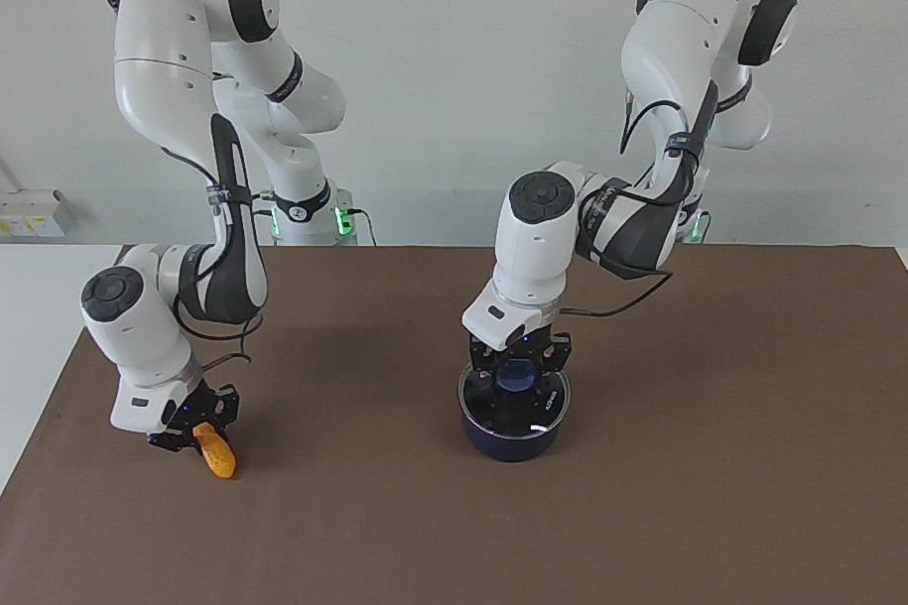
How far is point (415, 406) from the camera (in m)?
1.023
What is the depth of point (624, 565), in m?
0.867
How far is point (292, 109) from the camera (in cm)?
108.8
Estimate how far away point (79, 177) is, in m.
1.835
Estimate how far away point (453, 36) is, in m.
1.530
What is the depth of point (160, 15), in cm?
70.7
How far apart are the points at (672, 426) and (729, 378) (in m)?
0.151
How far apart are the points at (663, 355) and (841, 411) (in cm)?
30.0
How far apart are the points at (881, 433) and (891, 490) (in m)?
0.101
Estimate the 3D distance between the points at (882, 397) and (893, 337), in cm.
14.6
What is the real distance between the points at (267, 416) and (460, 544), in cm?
38.6
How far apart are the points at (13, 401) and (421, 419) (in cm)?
68.0
